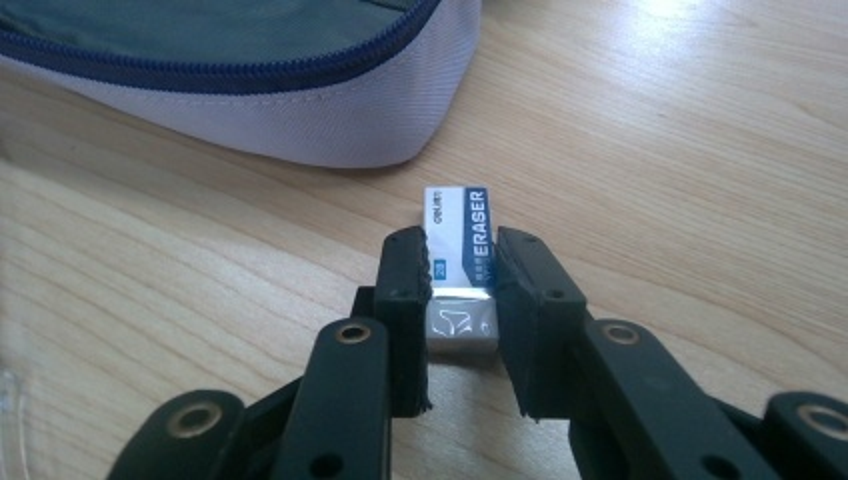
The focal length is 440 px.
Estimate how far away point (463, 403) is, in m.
0.100
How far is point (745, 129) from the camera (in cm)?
15.2
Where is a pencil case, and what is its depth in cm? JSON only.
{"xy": [313, 83], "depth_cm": 9.9}
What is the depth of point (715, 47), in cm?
17.7
